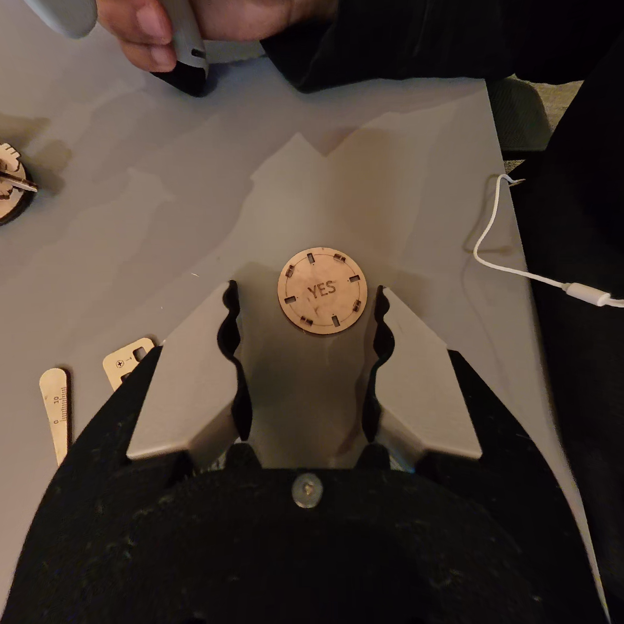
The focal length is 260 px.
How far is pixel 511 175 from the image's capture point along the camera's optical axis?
21.7 cm

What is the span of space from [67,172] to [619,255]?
12.33 inches

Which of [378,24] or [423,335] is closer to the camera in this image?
[423,335]

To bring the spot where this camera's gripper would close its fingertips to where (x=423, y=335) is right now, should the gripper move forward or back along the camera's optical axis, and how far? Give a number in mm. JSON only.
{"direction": "back", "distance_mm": 57}

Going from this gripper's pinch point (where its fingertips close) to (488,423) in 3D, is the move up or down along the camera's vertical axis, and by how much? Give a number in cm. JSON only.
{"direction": "down", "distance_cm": 4.3}

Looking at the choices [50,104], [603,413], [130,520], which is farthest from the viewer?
[50,104]

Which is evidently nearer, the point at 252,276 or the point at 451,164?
the point at 252,276

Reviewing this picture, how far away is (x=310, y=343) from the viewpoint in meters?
0.148

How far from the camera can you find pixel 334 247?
163mm

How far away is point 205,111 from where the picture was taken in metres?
0.175

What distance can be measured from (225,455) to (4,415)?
0.445ft

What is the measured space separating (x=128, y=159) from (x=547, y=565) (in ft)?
0.774

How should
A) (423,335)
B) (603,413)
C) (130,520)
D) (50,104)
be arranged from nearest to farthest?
(130,520), (423,335), (603,413), (50,104)

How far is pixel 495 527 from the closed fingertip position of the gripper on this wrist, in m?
0.123

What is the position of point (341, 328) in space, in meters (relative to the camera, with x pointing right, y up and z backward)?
(0.017, -0.009, -0.150)

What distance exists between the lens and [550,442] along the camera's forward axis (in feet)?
0.491

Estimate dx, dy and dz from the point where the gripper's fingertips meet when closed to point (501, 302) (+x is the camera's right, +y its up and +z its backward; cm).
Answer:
(12.1, -0.8, -1.4)

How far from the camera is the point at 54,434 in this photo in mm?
123

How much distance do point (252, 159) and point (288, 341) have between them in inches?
4.77

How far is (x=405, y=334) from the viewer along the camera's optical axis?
97 mm

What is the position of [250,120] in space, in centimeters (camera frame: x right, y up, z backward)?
(-4.2, 13.0, -17.7)

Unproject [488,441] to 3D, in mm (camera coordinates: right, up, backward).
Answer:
(42, -31, -63)

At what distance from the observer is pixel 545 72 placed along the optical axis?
217mm

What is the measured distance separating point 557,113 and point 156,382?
46.7cm

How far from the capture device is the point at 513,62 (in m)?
0.205

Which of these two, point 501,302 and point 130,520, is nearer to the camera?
point 130,520

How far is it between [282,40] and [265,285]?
0.582 ft
